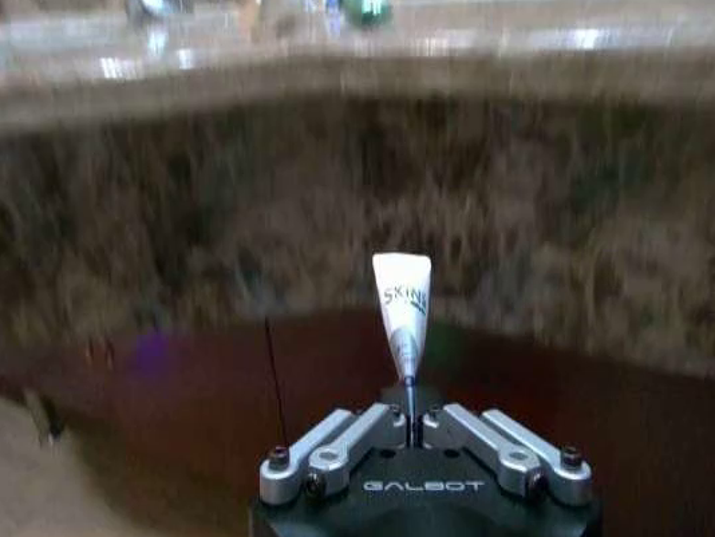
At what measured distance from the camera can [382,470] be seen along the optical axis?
13.4cm

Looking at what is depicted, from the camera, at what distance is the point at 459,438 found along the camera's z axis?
0.158 metres

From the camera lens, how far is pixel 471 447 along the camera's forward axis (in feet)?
0.483

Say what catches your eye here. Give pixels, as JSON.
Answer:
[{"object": "white tube", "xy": [402, 310]}]

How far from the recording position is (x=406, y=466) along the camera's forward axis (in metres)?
0.134

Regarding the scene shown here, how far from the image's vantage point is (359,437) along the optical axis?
14.9 cm

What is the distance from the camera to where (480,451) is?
0.465 ft
